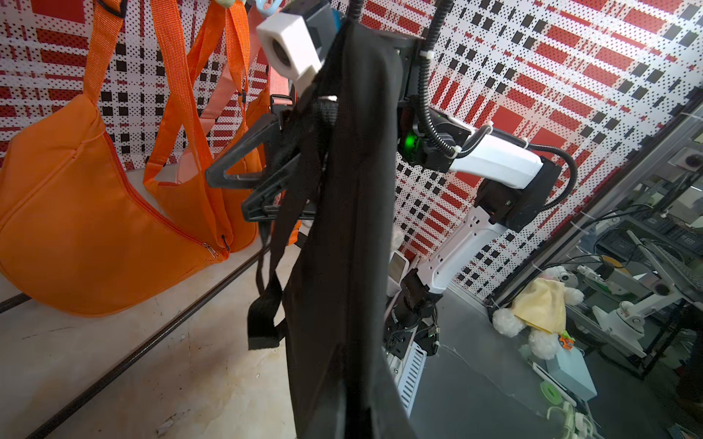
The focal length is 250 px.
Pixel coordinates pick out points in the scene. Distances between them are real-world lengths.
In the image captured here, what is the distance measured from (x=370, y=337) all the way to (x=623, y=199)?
83.2cm

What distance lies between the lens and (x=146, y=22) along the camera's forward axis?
54.2 cm

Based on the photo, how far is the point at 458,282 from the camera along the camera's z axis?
2.839ft

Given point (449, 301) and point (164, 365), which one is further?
point (449, 301)

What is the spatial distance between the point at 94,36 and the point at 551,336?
1051mm

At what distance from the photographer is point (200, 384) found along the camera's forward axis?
383mm

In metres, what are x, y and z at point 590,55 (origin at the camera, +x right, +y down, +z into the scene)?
(0.534, -0.345, 0.560)

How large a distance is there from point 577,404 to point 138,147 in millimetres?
1360

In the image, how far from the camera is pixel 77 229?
0.985ft

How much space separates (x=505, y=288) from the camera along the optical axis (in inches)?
31.02

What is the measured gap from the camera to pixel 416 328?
613 mm

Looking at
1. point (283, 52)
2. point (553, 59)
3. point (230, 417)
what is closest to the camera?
point (283, 52)

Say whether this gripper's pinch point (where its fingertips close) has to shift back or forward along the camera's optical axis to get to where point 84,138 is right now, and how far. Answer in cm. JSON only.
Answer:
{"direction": "forward", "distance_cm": 17.6}

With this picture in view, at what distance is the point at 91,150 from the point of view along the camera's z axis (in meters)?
0.28

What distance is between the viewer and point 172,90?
1.000 ft

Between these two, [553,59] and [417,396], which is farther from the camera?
[553,59]

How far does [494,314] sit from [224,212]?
81.1 cm

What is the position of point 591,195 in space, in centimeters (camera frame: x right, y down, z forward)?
(60.7, -5.2, 63.4)

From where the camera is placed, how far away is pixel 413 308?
560 mm

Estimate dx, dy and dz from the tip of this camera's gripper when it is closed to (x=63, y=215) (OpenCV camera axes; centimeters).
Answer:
(-33.5, -5.2, 18.8)

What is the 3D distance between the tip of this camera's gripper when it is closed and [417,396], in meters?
0.53

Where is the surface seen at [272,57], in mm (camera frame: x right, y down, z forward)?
(-59, -107, 176)

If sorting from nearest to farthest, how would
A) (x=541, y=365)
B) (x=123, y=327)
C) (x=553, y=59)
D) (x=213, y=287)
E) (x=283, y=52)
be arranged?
(x=283, y=52) → (x=123, y=327) → (x=213, y=287) → (x=553, y=59) → (x=541, y=365)

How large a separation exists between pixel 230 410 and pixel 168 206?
0.35 m

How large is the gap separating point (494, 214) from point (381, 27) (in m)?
0.62

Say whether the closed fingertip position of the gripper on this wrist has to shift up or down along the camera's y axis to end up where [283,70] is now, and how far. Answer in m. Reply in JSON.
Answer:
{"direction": "up", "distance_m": 0.151}

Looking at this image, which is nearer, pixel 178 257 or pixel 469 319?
pixel 178 257
